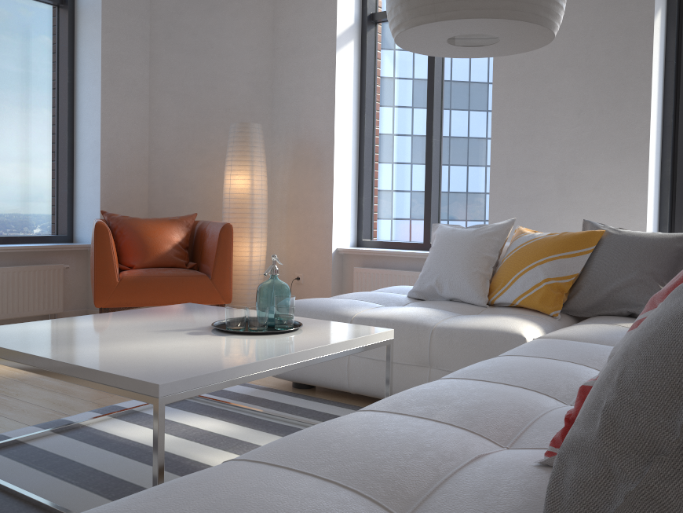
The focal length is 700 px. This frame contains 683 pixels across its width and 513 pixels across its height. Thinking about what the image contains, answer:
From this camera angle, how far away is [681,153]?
437cm

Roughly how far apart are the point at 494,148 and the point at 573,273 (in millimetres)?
1648

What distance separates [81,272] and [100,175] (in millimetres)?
764

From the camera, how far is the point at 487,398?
1645 millimetres

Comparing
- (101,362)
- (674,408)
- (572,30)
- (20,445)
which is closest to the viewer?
(674,408)

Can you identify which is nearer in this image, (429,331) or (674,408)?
(674,408)

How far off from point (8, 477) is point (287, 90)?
13.3ft

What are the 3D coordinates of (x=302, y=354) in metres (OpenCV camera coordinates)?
(-0.12, 0.30, 2.13)

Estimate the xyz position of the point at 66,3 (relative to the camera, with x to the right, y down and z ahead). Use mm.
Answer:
(-2132, -1959, 5358)

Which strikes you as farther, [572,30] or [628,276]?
[572,30]

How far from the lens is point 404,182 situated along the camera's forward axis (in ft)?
18.4

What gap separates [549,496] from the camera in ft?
2.60

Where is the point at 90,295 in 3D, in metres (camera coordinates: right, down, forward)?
(-1.94, 0.30, 5.39)

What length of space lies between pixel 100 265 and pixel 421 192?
2.51 meters

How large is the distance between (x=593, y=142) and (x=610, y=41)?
24.1 inches

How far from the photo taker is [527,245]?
11.0ft

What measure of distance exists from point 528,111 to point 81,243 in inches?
137

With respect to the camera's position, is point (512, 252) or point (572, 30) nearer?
point (512, 252)

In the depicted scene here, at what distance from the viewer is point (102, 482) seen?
2186 millimetres

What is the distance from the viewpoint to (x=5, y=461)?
2.35 meters

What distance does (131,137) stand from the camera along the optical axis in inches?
216

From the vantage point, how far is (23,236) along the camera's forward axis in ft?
16.9

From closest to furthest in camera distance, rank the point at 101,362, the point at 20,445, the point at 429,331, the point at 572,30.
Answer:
1. the point at 101,362
2. the point at 20,445
3. the point at 429,331
4. the point at 572,30
